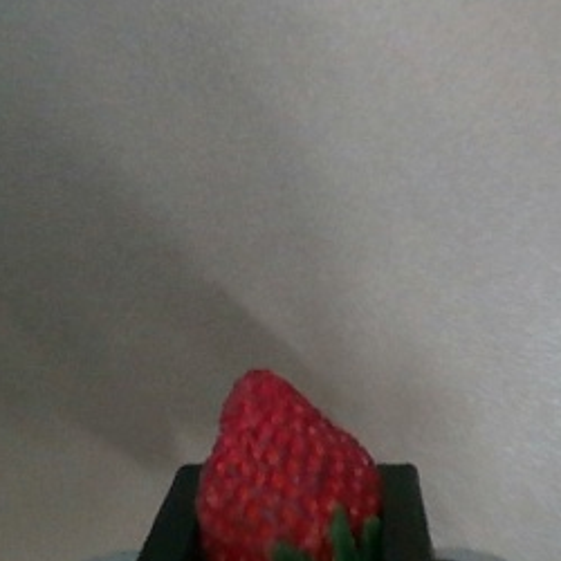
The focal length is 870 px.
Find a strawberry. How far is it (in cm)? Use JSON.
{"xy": [286, 501], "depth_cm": 13.1}
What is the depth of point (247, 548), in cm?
12.9
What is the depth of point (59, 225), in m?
0.179
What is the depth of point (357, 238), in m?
0.178
